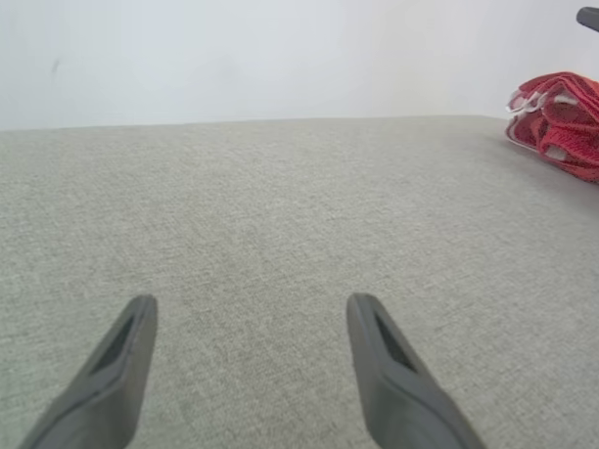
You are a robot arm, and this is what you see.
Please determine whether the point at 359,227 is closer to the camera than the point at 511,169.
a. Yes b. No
a.
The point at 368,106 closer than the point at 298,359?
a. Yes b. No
b.
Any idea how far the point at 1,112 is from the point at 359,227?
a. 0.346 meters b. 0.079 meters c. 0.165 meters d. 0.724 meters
a.
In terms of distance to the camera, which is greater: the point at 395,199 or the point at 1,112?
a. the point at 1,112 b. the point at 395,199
a.
